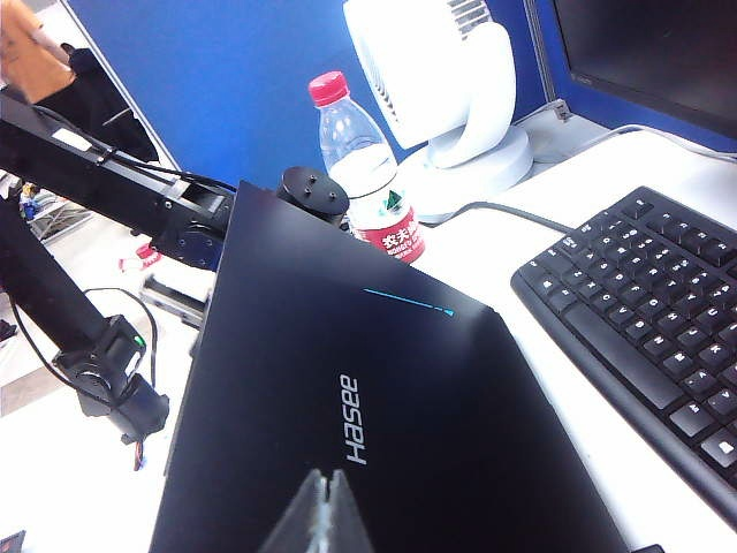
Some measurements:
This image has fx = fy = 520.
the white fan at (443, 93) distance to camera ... 62.7 centimeters.
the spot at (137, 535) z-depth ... 48.3 centimeters.
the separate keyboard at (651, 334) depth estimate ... 35.5 centimeters.
